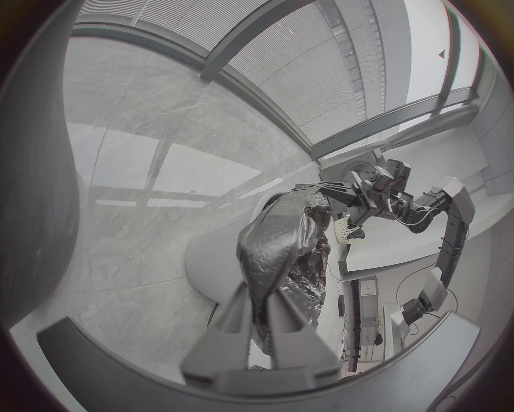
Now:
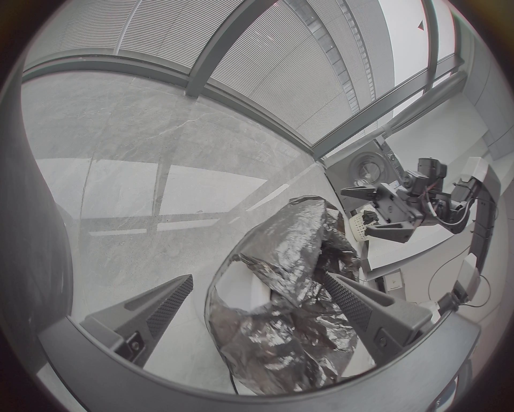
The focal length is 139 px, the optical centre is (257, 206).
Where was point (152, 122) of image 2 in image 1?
[167, 99]
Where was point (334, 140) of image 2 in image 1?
[334, 144]
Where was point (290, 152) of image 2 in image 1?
[290, 148]
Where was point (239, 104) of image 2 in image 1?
[249, 94]
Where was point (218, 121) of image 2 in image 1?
[226, 108]
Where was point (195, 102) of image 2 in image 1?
[208, 86]
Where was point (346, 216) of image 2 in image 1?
[332, 217]
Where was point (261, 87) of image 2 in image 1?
[273, 81]
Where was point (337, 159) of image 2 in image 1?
[333, 163]
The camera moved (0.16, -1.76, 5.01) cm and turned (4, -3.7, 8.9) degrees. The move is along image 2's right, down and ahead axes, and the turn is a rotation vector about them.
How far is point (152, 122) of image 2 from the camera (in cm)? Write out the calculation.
Same point in image 1: (167, 99)
Lens distortion: too large to triangulate
Depth by eye ~ 31.5 cm
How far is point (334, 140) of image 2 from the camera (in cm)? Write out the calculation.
Same point in image 1: (334, 144)
Lens distortion: too large to triangulate
Depth by eye ~ 136.5 cm
